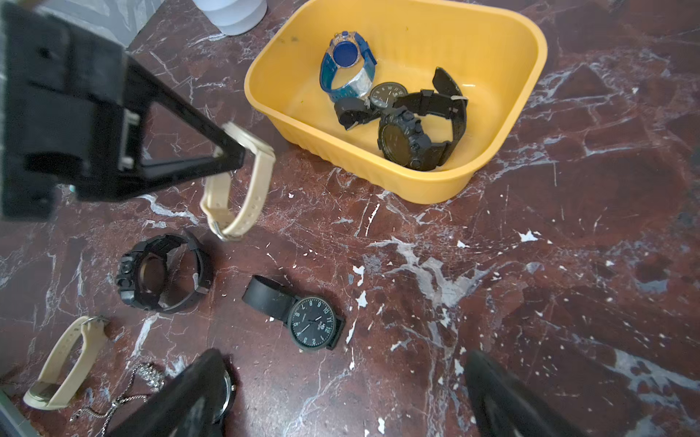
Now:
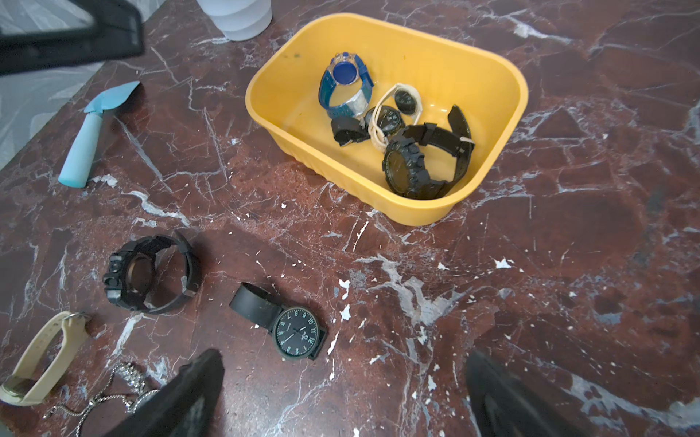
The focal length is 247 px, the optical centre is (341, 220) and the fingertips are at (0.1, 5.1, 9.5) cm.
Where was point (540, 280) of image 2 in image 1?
[571, 251]
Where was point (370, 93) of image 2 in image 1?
[373, 71]
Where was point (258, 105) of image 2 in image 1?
[258, 93]
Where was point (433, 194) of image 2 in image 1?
[437, 158]
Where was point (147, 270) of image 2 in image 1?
[159, 270]
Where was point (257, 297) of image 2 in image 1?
[270, 289]
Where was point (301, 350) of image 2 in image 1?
[318, 340]
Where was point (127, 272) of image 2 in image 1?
[139, 272]
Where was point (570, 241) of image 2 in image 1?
[602, 207]
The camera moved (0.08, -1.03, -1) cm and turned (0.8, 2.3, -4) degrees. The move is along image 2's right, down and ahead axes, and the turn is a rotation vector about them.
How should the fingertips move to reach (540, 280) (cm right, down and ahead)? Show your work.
In image 1: (571, 251)
Lens distortion: small, but non-square pixels can throw off triangulation
Depth by eye ~ 20.4 cm
Right of the camera ~ 16.5 cm
Down from the camera ~ 4.7 cm
From the fingertips = (right, down, depth) - fingertips = (16.5, 4.7, 20.4) - (0.1, 5.1, 9.5) = (16.4, -0.4, 10.9) cm
Is that point where the fingertips would close? no
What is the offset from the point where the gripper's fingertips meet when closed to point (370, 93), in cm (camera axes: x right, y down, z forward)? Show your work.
In image 1: (373, 71)
Lens distortion: small
Corrected for the turn = (373, 71) rotated by (-0.8, -2.3, 4) degrees = (373, 79)
Disparity in y = 79 - 93 = -14 px
Pixels from centre = 79 - 220 = -141 px
Depth = (focal length * move down - pixels from centre * move ahead) / disparity = (247 * (-1.03) - (-141) * (-1)) / (-14) = (-254.41 - 141) / (-14) = -395.41 / (-14) = 28.2 cm
Right of the camera ~ 3.3 cm
Down from the camera ~ -13.5 cm
From the fingertips = (right, down, depth) - fingertips = (3.3, -13.5, 28.2) - (0.1, 5.1, 9.5) = (3.2, -18.6, 18.7) cm
Is that point where the fingertips would close? no
